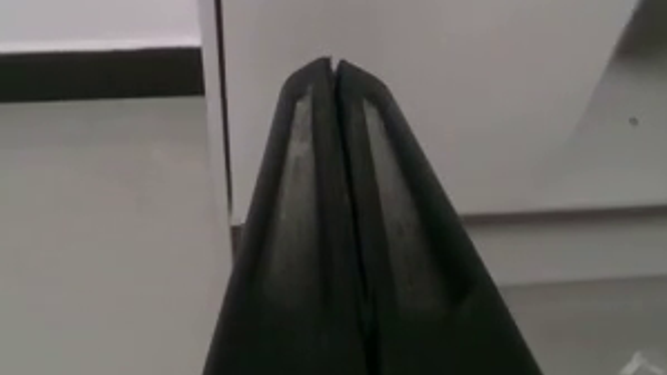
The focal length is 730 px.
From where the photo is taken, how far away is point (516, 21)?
1.211ft

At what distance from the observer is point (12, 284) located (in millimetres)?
577

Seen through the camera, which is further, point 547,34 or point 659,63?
point 659,63

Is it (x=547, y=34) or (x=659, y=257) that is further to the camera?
(x=659, y=257)

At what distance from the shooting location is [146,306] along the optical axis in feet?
1.90

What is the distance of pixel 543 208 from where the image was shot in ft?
1.70

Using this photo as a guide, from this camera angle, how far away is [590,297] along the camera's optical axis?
62.9cm

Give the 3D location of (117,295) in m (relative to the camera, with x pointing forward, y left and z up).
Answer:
(0.582, 0.176, -0.086)

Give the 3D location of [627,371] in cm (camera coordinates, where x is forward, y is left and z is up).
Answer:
(59.7, -22.5, -14.1)

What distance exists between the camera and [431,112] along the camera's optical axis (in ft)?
1.38

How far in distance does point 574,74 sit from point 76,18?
16.45 inches

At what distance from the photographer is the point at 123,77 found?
0.66 meters

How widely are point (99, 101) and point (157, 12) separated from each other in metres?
0.11

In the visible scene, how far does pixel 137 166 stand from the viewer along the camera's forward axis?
2.101 ft

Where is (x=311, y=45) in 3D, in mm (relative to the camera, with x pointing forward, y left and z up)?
(362, 13, 72)

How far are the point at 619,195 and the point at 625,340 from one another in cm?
14.6

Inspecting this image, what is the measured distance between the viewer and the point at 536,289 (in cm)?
63.0

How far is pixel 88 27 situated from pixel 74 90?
0.07m

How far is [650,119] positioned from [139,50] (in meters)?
0.42

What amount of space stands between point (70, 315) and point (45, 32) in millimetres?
247

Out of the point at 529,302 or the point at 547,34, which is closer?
the point at 547,34
